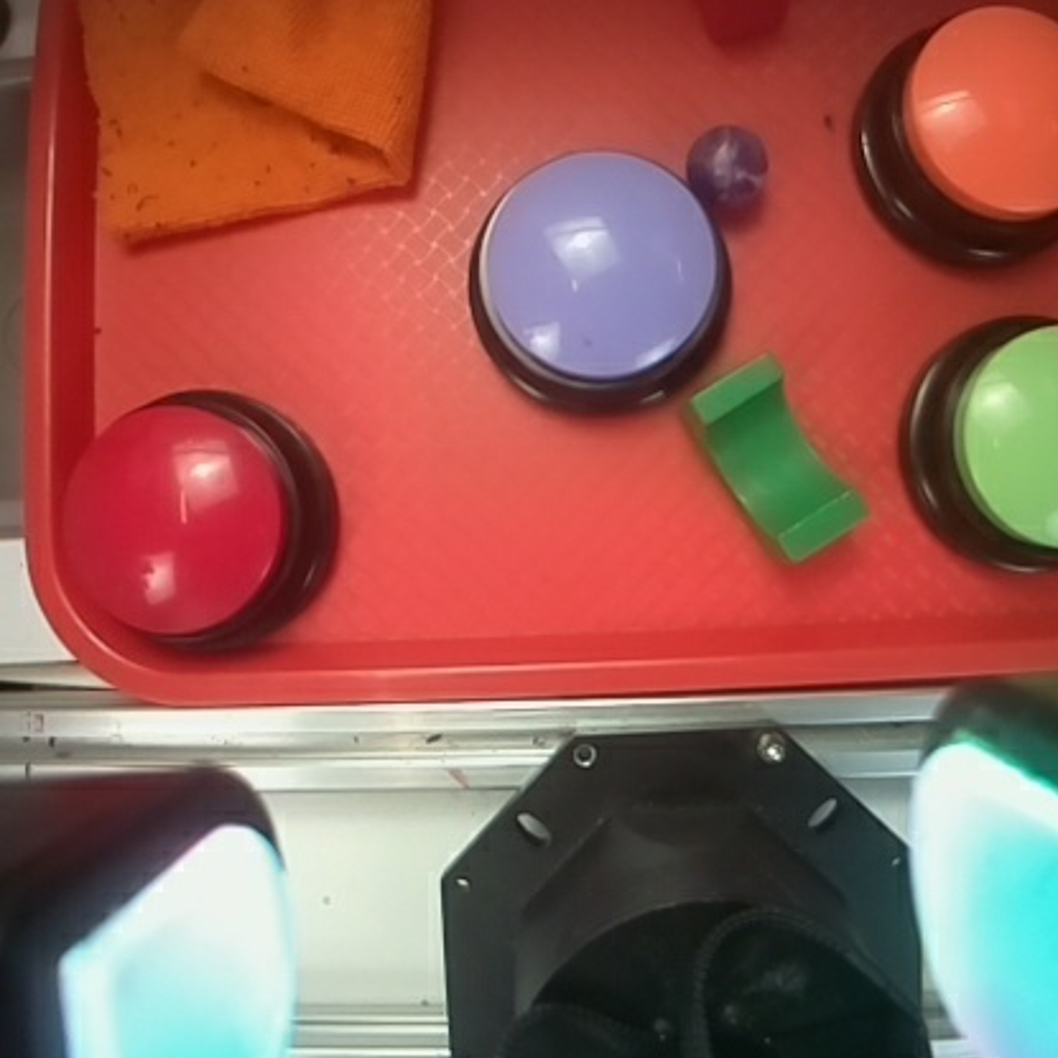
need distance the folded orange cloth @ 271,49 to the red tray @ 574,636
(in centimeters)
22.4
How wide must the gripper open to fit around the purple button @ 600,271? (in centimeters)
7.8
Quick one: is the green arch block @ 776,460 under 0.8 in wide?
no
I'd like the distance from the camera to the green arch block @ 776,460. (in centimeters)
28.1
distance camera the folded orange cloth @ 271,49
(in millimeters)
275
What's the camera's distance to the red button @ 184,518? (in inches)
9.8
